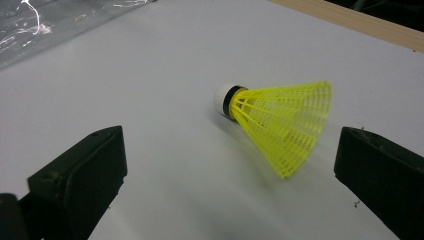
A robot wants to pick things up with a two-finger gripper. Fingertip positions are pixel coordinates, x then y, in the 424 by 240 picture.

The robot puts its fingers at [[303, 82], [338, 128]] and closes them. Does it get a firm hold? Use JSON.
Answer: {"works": true}

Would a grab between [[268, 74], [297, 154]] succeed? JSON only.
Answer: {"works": true}

